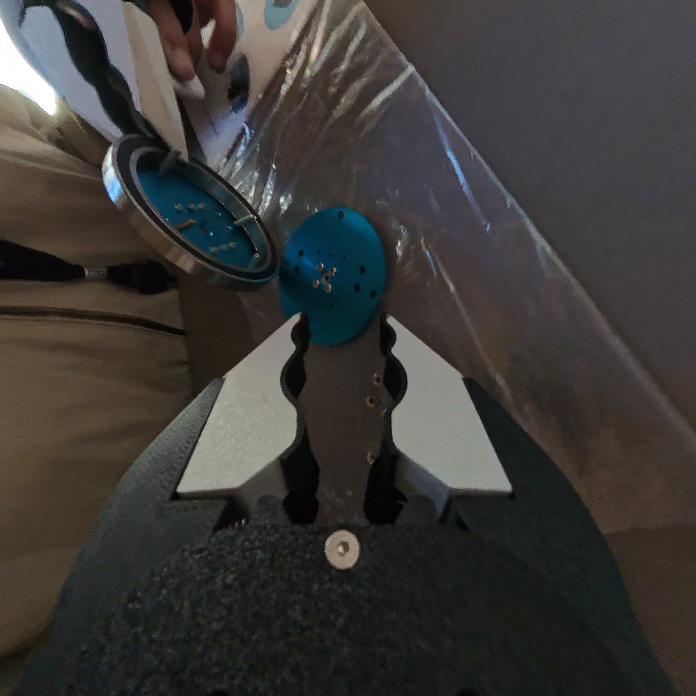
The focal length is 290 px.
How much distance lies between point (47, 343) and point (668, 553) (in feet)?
1.09

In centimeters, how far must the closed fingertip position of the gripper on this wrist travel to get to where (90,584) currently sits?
12.4

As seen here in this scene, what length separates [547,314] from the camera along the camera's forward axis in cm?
11.6

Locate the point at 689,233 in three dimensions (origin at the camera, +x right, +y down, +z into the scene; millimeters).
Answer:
(109, -36, 93)

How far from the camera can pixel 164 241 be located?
0.433 ft

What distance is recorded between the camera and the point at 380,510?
0.16 metres

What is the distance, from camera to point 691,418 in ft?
0.31

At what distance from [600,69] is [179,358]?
316 mm

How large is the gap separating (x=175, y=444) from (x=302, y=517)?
0.496ft

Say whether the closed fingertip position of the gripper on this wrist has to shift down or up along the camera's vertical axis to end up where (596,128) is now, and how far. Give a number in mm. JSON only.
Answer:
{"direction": "up", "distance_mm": 64}

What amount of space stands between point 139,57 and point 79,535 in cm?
27.7

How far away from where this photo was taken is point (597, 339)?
10.7 centimetres

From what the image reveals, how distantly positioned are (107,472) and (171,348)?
106mm

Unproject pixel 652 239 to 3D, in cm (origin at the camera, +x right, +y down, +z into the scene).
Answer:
(10.2, -3.6, 9.8)

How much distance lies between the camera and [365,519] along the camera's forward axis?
0.559 ft

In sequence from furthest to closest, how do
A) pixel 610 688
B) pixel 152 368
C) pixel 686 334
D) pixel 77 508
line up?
pixel 152 368
pixel 77 508
pixel 686 334
pixel 610 688

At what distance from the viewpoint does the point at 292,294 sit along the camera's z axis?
189 mm

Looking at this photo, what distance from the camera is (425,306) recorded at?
0.474ft

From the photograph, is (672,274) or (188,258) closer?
(672,274)

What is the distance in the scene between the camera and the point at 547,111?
0.372 feet

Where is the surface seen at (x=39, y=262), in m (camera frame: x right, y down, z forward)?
(-0.218, -0.060, 0.206)

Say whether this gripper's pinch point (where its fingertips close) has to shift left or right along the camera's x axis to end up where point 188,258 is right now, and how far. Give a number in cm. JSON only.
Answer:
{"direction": "left", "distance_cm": 7.4}

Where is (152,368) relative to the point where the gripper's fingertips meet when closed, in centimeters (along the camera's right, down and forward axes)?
(-16.1, 3.2, 9.0)

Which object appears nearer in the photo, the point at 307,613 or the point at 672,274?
the point at 307,613

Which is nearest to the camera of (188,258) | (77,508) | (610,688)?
(610,688)

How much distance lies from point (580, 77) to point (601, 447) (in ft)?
0.45
